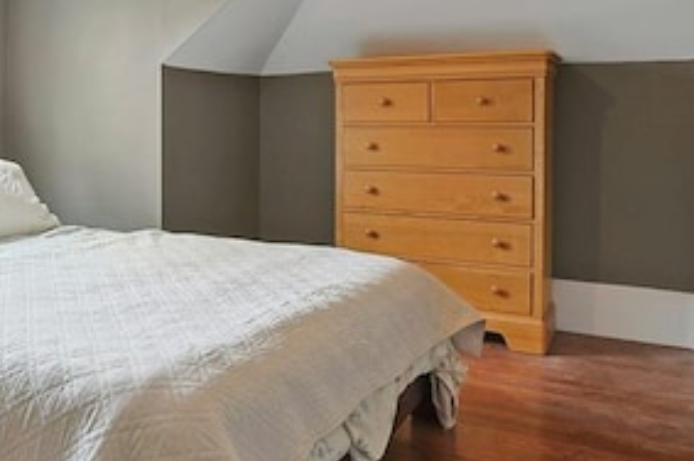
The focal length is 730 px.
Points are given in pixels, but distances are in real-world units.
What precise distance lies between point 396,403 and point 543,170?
1.87 m

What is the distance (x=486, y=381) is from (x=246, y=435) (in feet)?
6.87

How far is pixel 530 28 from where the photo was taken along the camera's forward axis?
3954mm

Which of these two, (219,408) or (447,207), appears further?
(447,207)

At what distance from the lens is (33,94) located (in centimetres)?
397

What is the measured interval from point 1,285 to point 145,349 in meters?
0.78

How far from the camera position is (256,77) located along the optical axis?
4.67 metres

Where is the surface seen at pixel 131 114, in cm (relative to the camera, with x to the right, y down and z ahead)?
(-116, -62, 376)

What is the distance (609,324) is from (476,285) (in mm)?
775

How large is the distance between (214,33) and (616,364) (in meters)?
2.47

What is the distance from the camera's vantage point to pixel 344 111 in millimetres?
4039

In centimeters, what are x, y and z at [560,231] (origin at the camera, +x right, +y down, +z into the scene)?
(108, -2, 431)

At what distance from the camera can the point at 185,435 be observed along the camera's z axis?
134cm

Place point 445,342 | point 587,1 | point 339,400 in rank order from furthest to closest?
point 587,1 → point 445,342 → point 339,400

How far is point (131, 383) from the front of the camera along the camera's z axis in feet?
4.54

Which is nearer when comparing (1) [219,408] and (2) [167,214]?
(1) [219,408]

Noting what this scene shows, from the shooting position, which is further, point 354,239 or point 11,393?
point 354,239

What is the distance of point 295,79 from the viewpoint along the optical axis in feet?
15.2

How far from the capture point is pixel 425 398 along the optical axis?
281 centimetres

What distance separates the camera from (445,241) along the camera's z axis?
3.98m

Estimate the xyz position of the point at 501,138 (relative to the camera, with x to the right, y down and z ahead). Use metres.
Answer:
(0.71, -0.46, 3.81)

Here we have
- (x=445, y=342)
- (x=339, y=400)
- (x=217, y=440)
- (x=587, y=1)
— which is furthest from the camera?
(x=587, y=1)

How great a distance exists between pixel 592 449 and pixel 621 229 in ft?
5.60
